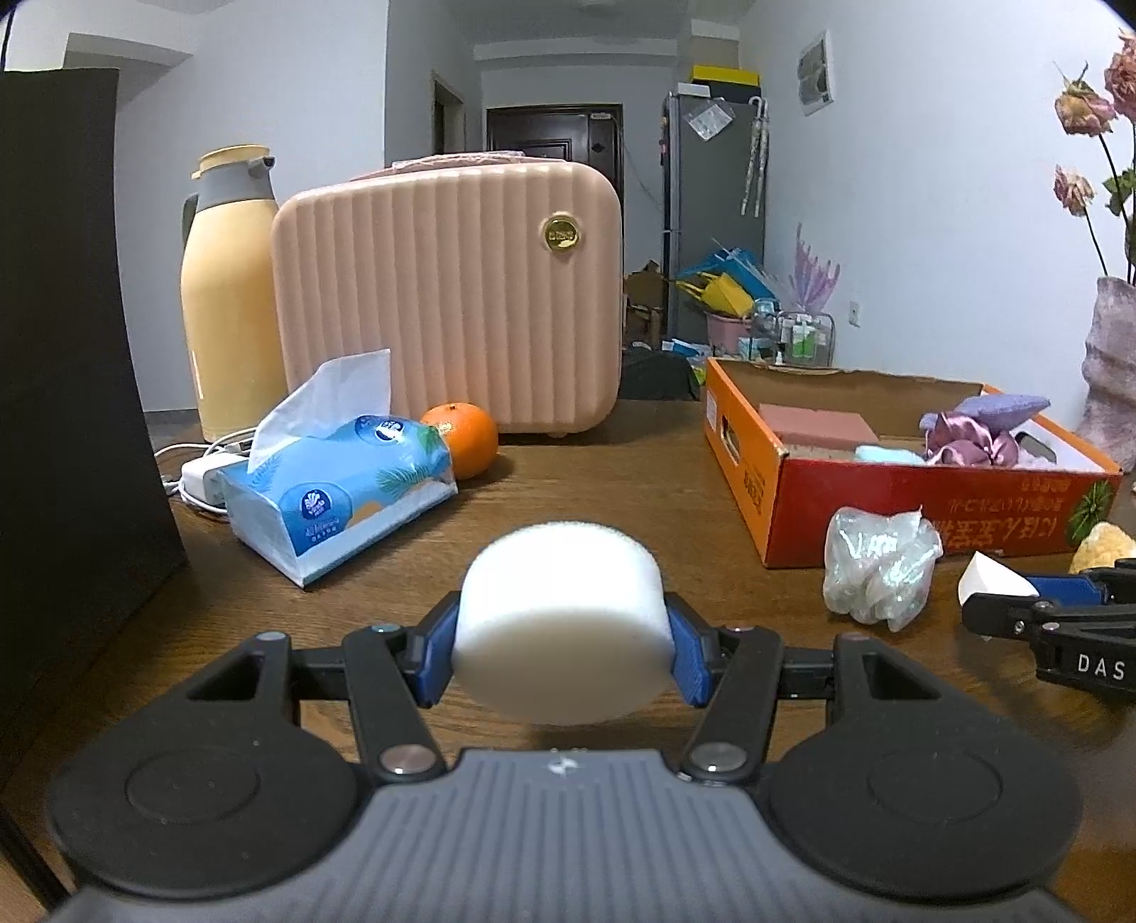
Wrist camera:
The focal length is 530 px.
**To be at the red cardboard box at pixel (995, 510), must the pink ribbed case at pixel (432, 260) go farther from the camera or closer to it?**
Closer.

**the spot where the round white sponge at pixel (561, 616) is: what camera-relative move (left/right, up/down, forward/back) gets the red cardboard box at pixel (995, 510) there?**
0.278m to the left; 0.008m down; 0.143m back.

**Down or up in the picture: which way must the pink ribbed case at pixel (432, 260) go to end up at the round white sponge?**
Down.

